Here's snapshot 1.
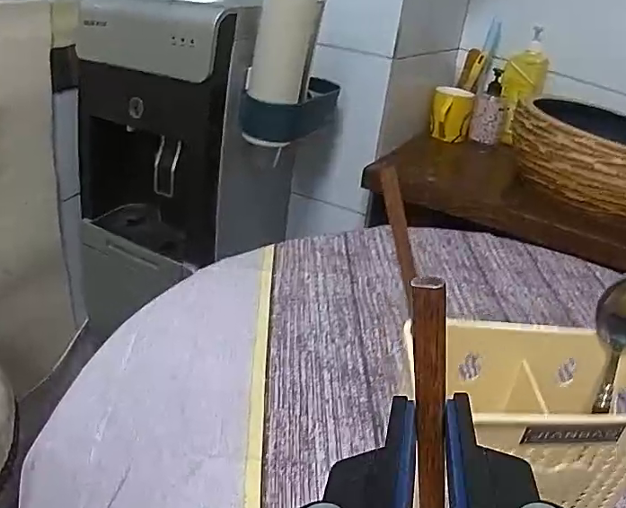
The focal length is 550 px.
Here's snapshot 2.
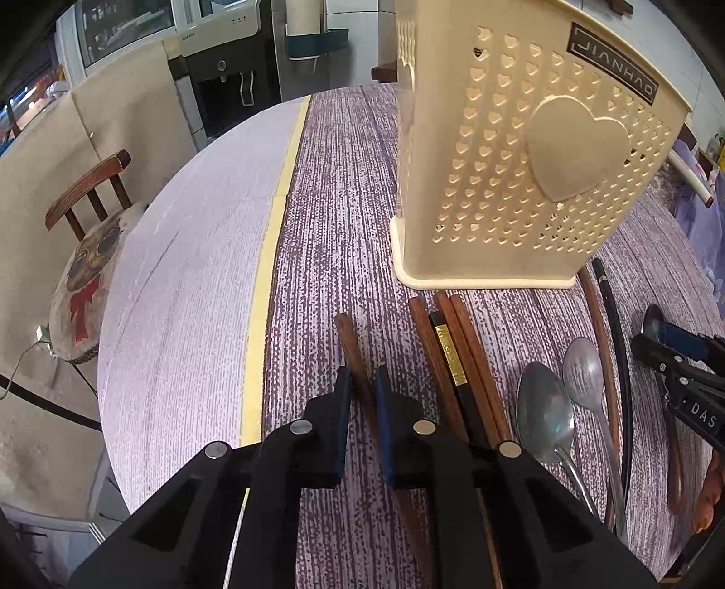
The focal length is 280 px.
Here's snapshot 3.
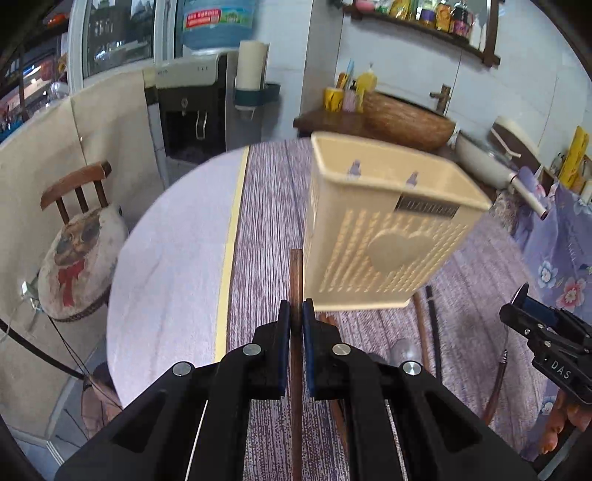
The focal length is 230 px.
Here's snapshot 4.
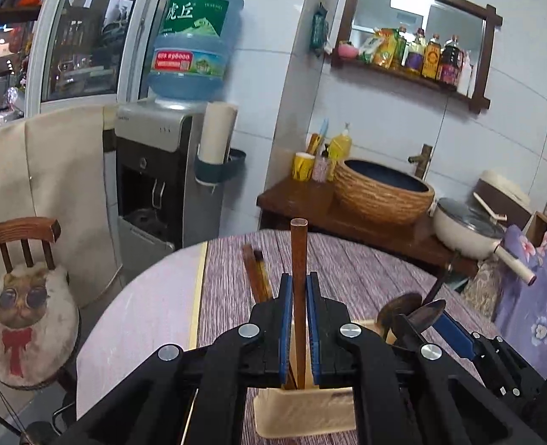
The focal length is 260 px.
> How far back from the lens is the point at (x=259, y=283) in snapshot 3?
approx. 24.4 cm
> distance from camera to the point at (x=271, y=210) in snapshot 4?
approx. 85.1 cm
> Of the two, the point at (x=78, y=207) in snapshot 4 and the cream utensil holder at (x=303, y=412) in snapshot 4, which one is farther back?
the point at (x=78, y=207) in snapshot 4
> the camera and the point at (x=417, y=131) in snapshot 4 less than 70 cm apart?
no
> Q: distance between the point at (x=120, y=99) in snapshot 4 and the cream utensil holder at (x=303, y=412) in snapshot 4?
approx. 99.5 cm
